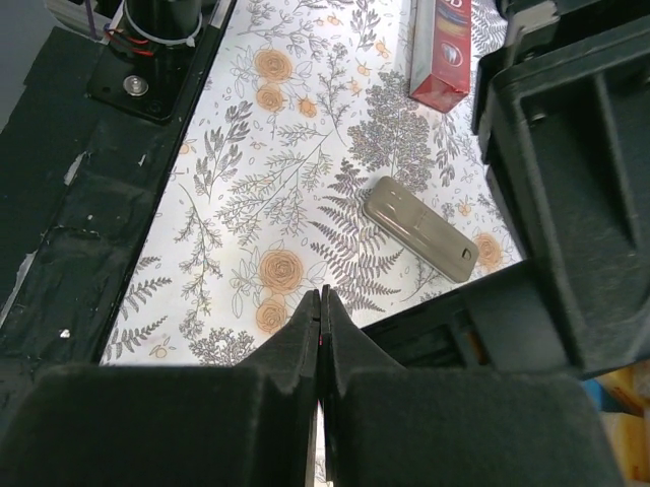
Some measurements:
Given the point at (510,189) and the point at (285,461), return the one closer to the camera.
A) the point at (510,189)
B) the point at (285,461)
B)
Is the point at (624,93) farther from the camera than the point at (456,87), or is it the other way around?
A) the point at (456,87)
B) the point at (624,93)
A)
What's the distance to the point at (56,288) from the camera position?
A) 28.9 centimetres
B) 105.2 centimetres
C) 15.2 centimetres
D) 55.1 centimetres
A)
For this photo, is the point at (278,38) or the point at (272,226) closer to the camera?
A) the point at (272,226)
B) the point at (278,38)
A)
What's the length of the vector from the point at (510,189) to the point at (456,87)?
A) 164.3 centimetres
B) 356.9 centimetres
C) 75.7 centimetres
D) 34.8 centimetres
D)
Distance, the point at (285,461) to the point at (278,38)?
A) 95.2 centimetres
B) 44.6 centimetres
B)
